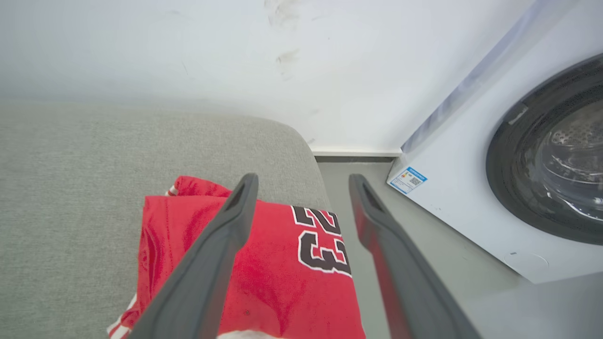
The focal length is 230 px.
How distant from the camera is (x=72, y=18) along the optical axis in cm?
35.2

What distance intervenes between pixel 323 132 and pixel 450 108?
0.355 meters

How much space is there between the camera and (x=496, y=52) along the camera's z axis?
0.518m

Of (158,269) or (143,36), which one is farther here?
(143,36)

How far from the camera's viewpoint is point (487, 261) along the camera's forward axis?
84.9 centimetres

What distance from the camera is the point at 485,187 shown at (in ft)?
2.240

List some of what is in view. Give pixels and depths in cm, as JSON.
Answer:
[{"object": "white washing machine", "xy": [462, 155], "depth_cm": 65.4}, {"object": "grey floor", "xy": [438, 254], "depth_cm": 77.2}, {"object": "dark round door", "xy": [556, 150], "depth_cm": 51.4}, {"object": "small blue label", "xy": [408, 180], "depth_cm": 80.4}]

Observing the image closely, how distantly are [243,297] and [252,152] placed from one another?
0.638 ft

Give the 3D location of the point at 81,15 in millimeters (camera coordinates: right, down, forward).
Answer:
(-355, -247, 352)

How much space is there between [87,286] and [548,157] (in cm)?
85.8

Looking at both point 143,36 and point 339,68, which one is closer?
point 143,36

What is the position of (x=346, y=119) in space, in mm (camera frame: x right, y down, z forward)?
(133, -134, 653)

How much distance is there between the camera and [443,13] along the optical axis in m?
0.454

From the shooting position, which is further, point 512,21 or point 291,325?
point 512,21

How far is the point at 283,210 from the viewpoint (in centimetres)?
25.0

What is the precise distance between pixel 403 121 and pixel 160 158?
2.133 ft

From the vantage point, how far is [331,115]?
0.629 m

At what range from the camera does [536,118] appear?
0.490 m
